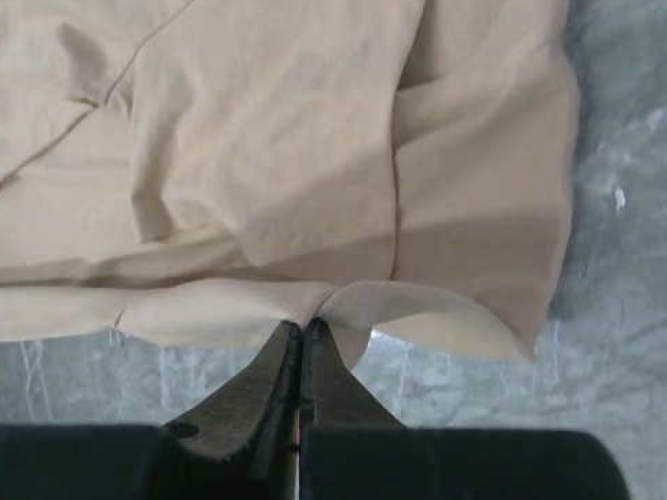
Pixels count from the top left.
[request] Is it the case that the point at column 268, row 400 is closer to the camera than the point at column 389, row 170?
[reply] yep
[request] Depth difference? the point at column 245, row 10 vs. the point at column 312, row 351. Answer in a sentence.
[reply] With the point at column 312, row 351 set to zero depth, the point at column 245, row 10 sits at 16.2 centimetres.
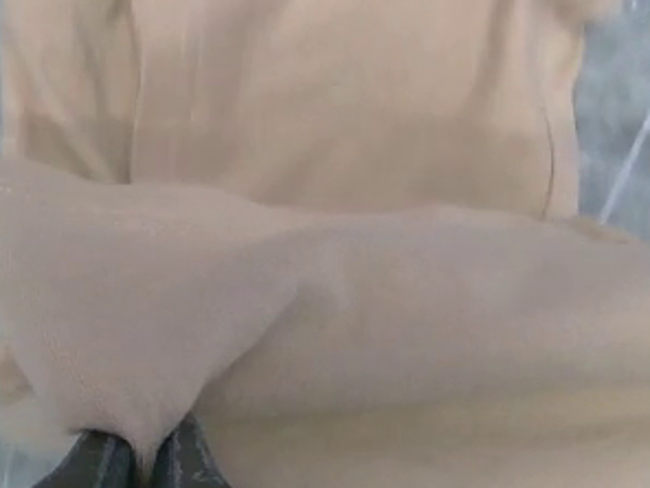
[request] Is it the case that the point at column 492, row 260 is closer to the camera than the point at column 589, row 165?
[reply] yep
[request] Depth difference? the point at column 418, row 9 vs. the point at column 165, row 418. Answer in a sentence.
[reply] With the point at column 165, row 418 set to zero depth, the point at column 418, row 9 sits at 20.8 centimetres.
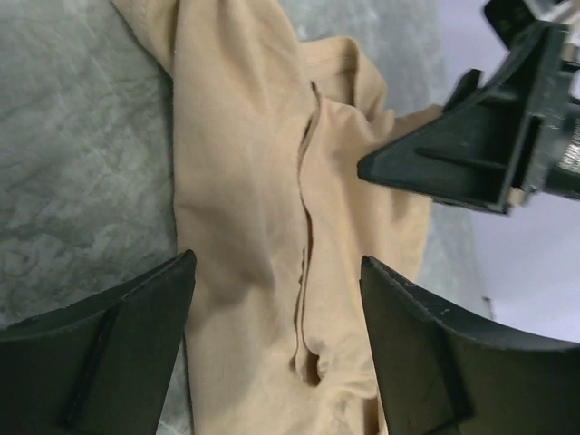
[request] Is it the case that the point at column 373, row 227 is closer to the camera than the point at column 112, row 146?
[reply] nope
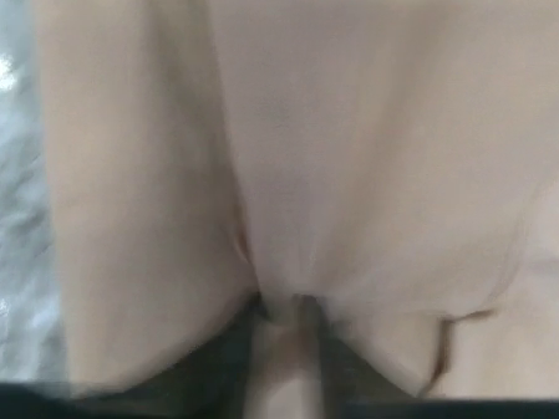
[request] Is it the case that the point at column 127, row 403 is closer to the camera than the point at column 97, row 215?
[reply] yep
